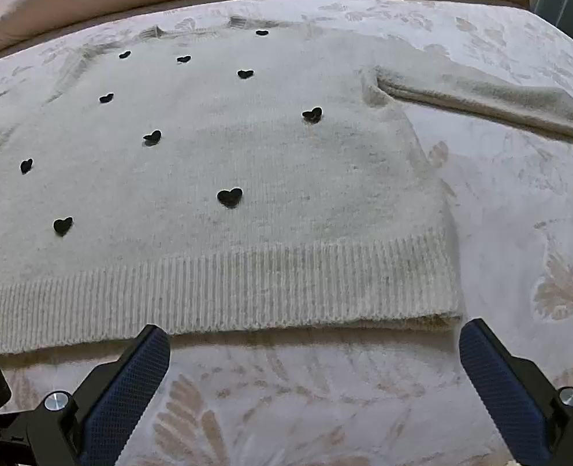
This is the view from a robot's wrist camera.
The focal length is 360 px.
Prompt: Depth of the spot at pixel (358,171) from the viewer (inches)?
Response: 14.3 inches

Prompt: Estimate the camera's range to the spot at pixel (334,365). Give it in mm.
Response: 254 millimeters

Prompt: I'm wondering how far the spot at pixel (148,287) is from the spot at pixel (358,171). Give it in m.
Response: 0.237 meters

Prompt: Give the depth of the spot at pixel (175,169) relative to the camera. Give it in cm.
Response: 37.7 centimeters

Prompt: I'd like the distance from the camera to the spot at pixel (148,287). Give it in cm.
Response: 29.4 centimeters

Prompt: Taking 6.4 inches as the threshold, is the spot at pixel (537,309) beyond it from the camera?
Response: yes

